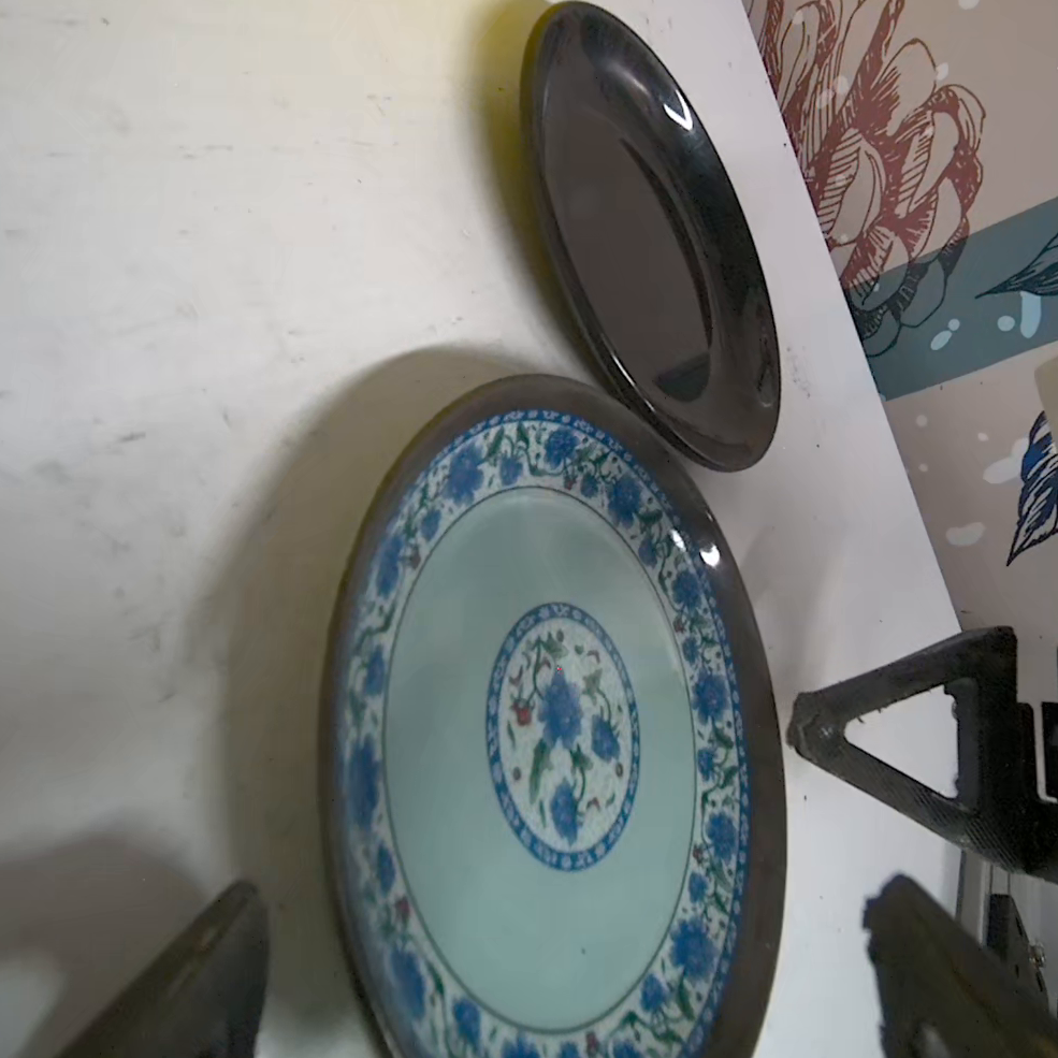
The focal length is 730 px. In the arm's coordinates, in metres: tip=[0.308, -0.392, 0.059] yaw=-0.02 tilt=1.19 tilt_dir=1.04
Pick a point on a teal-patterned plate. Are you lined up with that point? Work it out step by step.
Teal-patterned plate: pixel (552, 779)
Spot straight below the gripper: (393, 907)
Gap right in the picture ≈ 0.046 m
Gap up in the picture ≈ 0.023 m
Picture right, in the arm's axes = (cos(yaw), sin(yaw)) = (cos(-0.02), sin(-0.02)) = (1.000, -0.020)
Picture up, in the arm's axes = (-sin(yaw), cos(yaw)) = (0.020, 1.000)
Move = gap right × picture right + gap up × picture up = 0.046 × (1.000, -0.020) + 0.023 × (0.020, 1.000) = (0.046, 0.022) m
Goal = tip + move = (0.308, -0.392) + (0.046, 0.022) = (0.354, -0.370) m
Length of the move = √(0.046² + 0.022²) = 0.051 m
Lined up (within 0.02 m)? 0.051 ≥ 0.02, so no
